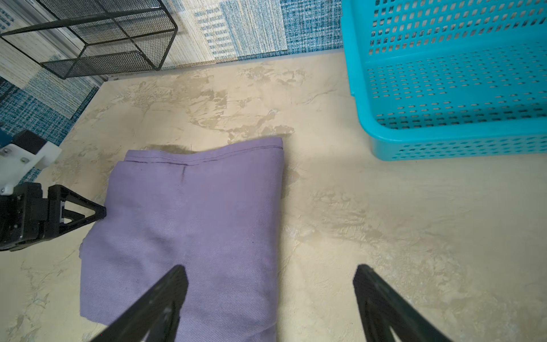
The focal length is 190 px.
hand lateral shift for the trousers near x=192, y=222: 0.123m left.
the trousers camera range: 0.298m.
